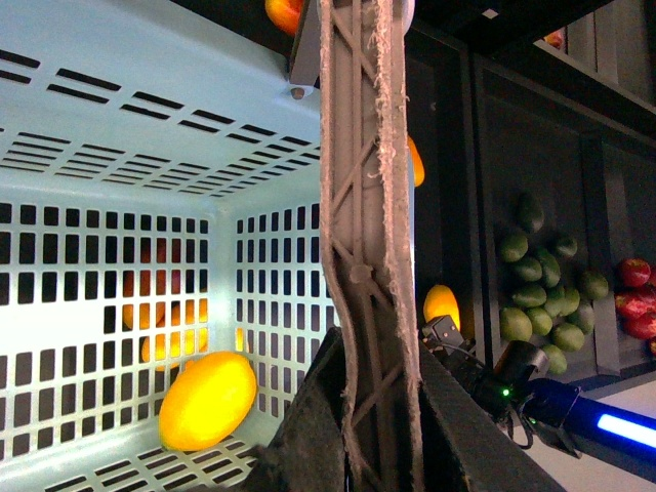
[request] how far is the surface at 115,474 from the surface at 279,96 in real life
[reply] Estimated: 285 millimeters.
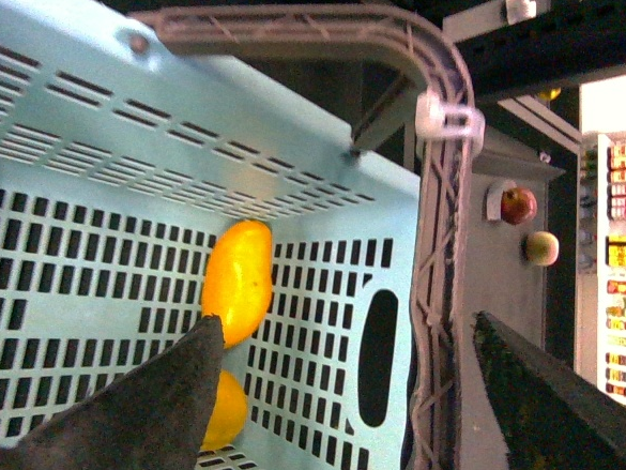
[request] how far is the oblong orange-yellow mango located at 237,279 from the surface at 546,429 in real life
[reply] Estimated: 313 millimeters.
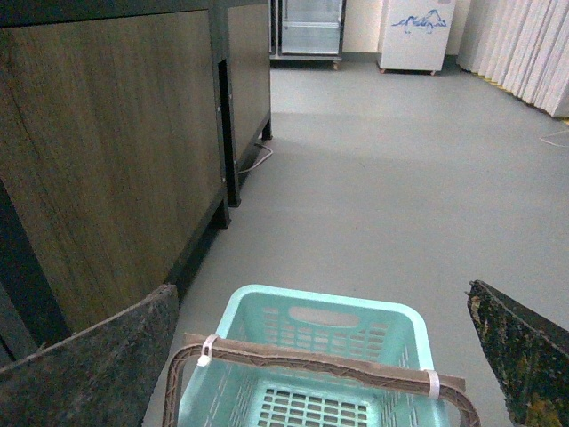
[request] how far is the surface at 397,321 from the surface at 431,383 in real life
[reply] Estimated: 229 millimeters.
